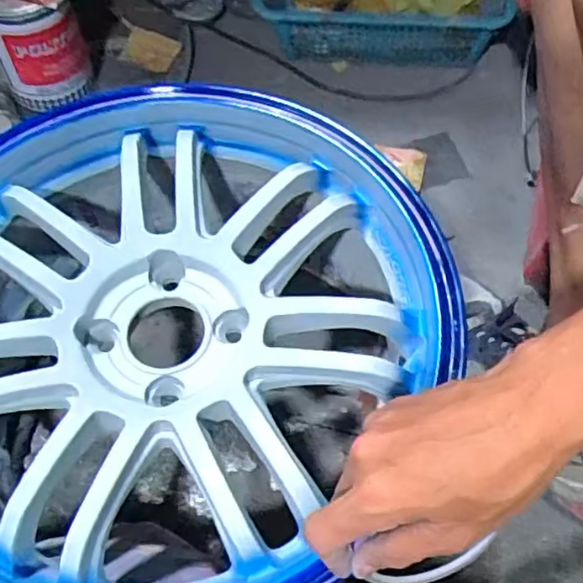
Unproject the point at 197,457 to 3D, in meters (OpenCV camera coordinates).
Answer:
(-0.064, 0.113, 0.429)

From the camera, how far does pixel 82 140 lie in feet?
1.756

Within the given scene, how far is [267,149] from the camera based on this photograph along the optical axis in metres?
0.558

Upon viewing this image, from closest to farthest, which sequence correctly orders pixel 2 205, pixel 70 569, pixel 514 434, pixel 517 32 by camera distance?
pixel 514 434
pixel 70 569
pixel 2 205
pixel 517 32

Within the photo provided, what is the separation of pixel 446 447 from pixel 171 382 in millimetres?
236

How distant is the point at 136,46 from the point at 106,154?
31.6 cm

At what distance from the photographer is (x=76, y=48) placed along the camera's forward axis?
2.317ft

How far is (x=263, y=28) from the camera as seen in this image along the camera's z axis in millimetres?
825

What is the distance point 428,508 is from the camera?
0.293 m

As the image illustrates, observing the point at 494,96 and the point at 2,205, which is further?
the point at 494,96

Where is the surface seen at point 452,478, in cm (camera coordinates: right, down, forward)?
(7.5, 8.7, 29.0)

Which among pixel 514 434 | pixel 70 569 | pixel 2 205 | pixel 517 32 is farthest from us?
pixel 517 32

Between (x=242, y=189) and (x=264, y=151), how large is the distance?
0.056 meters

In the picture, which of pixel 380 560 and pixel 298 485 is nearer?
pixel 380 560

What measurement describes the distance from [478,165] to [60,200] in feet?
1.530

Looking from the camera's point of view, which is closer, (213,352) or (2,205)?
(213,352)

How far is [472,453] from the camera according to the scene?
292 millimetres

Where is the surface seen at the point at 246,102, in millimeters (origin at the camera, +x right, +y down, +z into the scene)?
(-38, -158, 543)

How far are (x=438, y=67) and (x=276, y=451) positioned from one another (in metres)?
0.573

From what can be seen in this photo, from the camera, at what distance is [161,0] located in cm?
81.9

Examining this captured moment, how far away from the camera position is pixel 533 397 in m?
0.293

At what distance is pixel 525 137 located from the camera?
2.417 ft

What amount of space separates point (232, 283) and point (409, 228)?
0.469 feet
